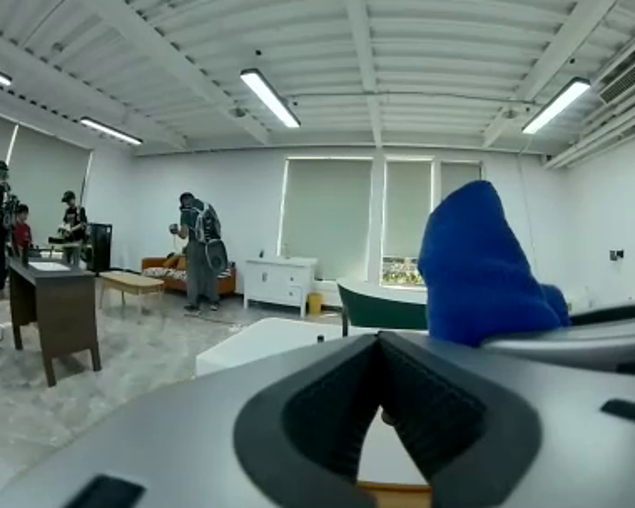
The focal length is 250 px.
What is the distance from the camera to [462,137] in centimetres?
323.3

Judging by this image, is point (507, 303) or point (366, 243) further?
point (366, 243)

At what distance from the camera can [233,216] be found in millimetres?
4468

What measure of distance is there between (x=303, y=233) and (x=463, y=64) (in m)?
3.361

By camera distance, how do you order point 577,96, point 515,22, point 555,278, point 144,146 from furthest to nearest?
1. point 144,146
2. point 555,278
3. point 577,96
4. point 515,22

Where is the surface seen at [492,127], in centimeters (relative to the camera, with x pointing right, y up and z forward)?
(242.1, 175.3, 271.9)

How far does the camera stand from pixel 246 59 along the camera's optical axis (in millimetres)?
2189

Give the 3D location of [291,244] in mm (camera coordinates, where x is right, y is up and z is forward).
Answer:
(-438, 151, 4361)

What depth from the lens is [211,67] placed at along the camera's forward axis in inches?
92.17

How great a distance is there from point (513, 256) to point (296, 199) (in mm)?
4330

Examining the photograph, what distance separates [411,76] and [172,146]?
4484mm

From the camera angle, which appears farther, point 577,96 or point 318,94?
point 318,94

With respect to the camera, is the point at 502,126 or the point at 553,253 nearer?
the point at 502,126

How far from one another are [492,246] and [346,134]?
4.121 meters

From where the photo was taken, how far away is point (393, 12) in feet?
4.502

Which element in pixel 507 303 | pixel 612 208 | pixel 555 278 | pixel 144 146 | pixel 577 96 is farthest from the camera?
pixel 144 146

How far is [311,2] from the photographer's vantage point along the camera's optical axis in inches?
55.51

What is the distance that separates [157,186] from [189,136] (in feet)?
4.060

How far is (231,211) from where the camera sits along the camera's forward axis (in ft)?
14.670

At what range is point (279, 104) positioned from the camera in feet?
8.152

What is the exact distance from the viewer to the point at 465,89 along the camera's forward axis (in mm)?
2144

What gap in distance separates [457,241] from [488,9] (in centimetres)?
235.5

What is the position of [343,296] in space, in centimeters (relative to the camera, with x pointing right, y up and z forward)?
(27.1, -46.5, 276.1)
